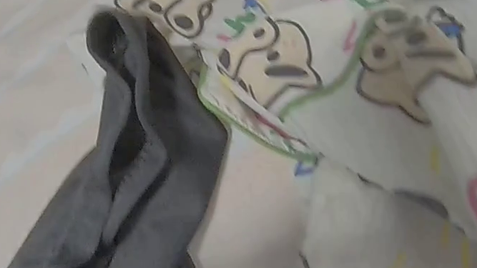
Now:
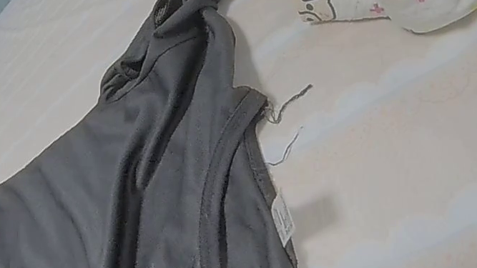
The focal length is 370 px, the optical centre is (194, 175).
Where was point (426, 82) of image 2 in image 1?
out of view
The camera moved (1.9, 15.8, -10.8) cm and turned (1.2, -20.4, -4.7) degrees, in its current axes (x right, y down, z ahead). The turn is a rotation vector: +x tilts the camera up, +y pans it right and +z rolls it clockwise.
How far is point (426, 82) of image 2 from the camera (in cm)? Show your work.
Same point in image 1: out of view, so can't triangulate
Depth by eye: about 16.6 cm
